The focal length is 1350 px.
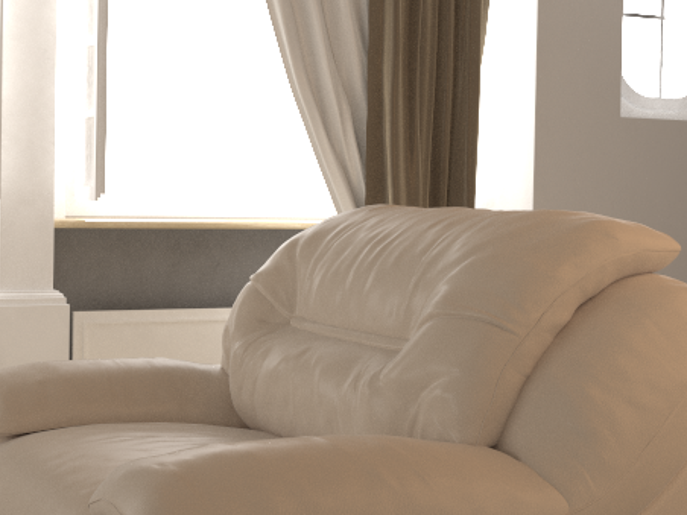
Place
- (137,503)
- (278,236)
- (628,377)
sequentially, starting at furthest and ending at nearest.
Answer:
(278,236) > (628,377) > (137,503)

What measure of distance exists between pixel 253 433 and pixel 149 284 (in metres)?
2.98

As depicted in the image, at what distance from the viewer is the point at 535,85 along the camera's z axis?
5.22m

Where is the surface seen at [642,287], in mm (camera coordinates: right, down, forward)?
(476, 48, 2177)

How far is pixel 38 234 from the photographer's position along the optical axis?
4886mm

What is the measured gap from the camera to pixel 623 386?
2.05 meters

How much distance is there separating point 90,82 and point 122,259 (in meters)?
0.76

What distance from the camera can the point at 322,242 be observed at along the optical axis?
108 inches

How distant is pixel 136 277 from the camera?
17.9 ft

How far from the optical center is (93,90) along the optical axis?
16.7 ft

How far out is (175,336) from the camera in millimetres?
5425

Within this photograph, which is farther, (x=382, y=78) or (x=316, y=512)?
(x=382, y=78)

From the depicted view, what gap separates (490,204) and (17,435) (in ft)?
10.5

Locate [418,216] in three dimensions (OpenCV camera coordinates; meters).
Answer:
(0.14, -0.08, 2.57)

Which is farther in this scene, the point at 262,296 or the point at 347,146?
the point at 347,146

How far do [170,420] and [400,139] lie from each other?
2497mm

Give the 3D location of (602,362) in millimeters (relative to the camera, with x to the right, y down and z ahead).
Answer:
(392, 159, 2064)

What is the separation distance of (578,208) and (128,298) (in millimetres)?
1833

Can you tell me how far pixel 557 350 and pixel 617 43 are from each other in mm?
3509

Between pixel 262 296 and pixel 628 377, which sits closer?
pixel 628 377

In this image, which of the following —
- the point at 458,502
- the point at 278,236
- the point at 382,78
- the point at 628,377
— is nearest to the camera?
the point at 458,502

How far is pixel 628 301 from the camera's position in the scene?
215 centimetres

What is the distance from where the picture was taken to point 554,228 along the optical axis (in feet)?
7.29
